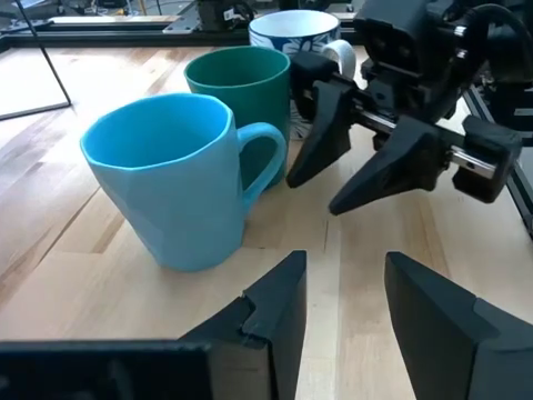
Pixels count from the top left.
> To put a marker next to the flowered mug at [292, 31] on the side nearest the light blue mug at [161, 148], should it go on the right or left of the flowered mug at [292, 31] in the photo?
left
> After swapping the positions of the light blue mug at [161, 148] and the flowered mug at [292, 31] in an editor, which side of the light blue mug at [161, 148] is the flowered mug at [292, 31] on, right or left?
left
